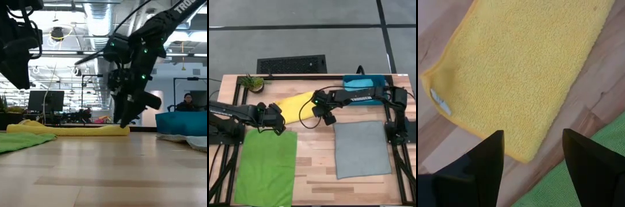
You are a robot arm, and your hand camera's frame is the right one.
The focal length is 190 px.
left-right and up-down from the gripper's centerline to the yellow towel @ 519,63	left 0.5 cm, then up 2.6 cm
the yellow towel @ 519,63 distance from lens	22.5 cm
